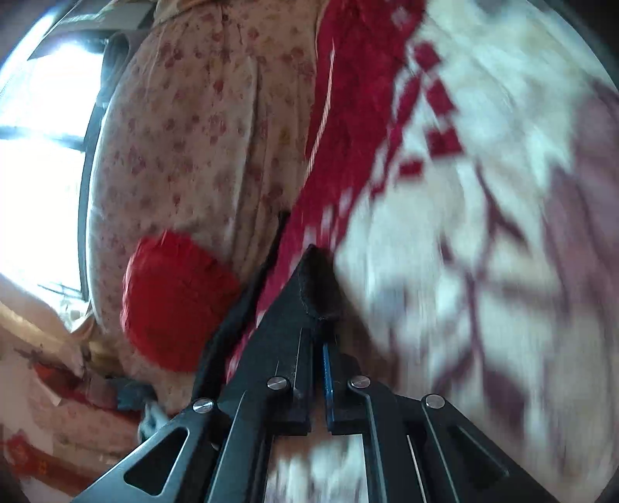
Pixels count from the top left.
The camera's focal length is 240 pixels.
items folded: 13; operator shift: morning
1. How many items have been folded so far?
13 items
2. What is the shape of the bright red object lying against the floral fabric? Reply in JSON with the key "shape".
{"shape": "round"}
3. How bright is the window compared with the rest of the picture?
Much brighter, overexposed
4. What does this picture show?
A dark two-fingered gripper holds dark fabric over a patterned blanket, with floral fabric, a red object and a bright window nearby.
5. For my depth test, please say which of the surface at (x=310, y=223) and the surface at (x=166, y=354) is the farther object.
surface at (x=166, y=354)
6. Less than 19 cm from the camera: is that where the woven patterned blanket at (x=445, y=174) is?
Yes.
